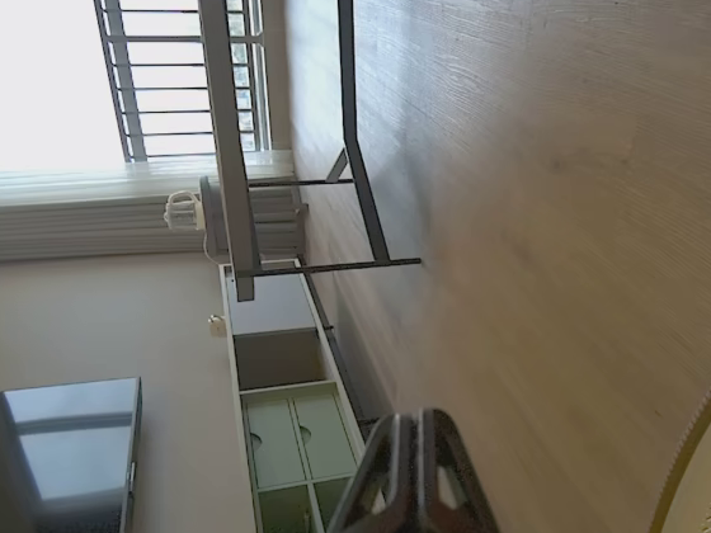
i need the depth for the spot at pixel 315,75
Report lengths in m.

2.83

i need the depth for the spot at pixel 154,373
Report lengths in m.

2.86

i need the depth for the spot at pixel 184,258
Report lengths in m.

3.90

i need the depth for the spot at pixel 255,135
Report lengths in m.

3.81

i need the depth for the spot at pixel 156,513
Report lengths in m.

2.13

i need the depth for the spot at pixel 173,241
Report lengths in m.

3.93

